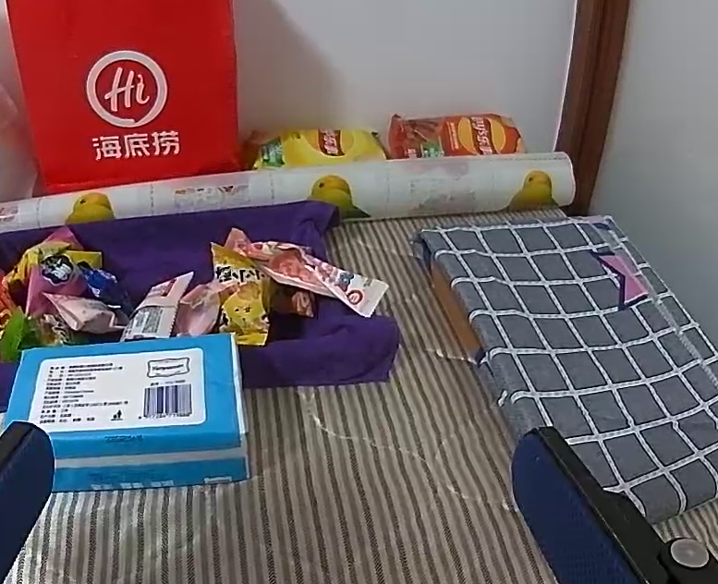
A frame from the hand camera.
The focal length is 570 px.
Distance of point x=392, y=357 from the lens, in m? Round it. ~0.44 m.
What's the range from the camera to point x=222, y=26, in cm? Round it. ~50 cm.
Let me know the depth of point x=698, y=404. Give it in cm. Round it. ~40 cm.
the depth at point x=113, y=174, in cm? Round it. ~57 cm.
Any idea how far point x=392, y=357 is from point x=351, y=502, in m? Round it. ~0.12 m.
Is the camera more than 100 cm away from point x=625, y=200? No.
